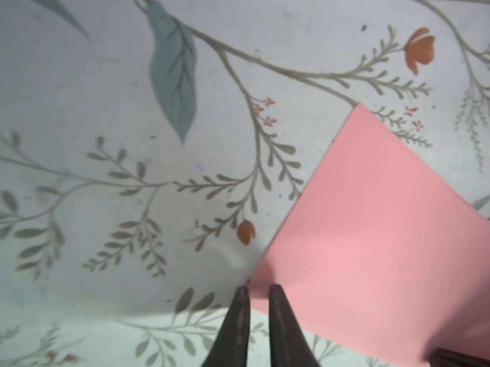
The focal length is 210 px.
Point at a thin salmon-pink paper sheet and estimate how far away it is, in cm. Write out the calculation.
Position in the image: (401, 276)
Edge pixels: (357, 351), (456, 193)
Size in the image = √((456 − 357)² + (351 − 193)²) = 186 px
Physical size ≈ 9.9 cm
Distance = focal length × physical size ÷ size in the image = 210 × 9.9 ÷ 186 = 11.2 cm
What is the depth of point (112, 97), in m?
0.069
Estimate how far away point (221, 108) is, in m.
0.076
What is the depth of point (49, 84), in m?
0.064
